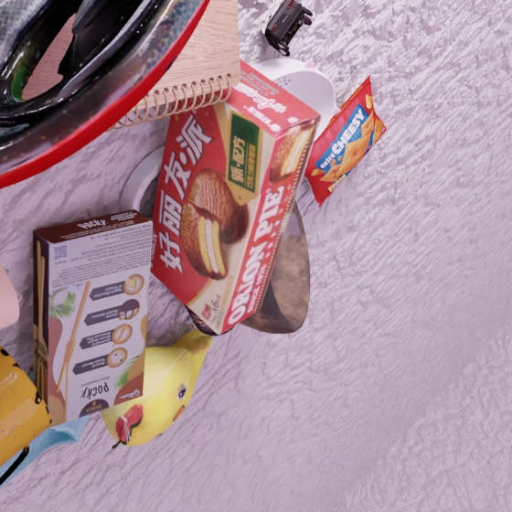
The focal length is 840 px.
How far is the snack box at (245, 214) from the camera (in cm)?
74.2
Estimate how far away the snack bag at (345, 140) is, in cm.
98.2
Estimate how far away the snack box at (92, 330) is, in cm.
76.0
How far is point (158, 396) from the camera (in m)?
0.92
